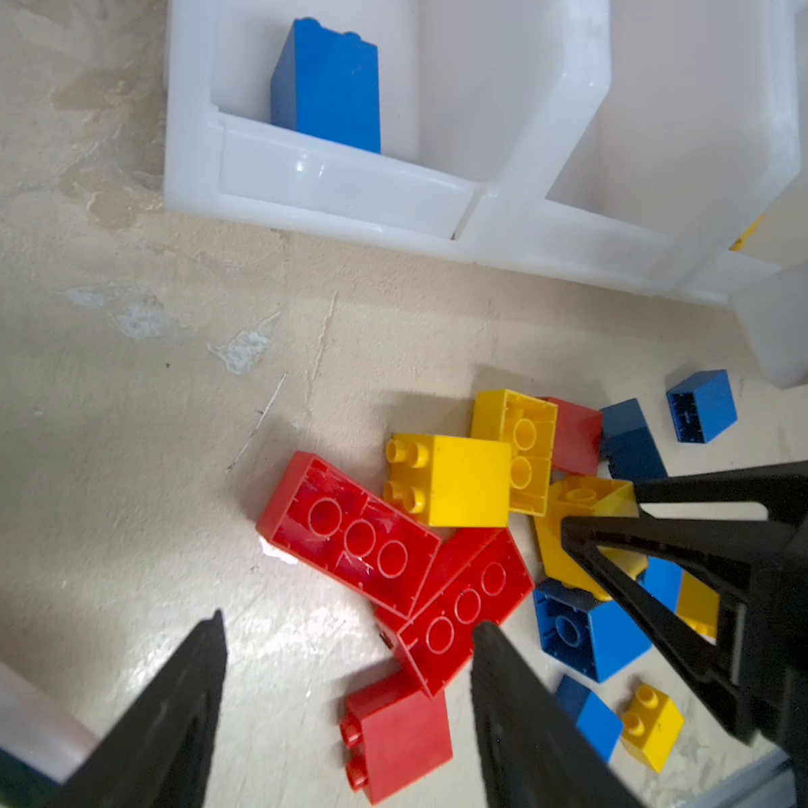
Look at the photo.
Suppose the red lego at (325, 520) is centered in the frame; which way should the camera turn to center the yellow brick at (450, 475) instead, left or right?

right

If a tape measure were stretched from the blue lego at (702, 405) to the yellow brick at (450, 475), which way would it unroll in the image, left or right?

left

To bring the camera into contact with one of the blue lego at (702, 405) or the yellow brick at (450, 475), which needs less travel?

the yellow brick

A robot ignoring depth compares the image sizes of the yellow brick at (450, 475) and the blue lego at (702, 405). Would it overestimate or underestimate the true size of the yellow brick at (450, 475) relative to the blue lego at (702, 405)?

overestimate

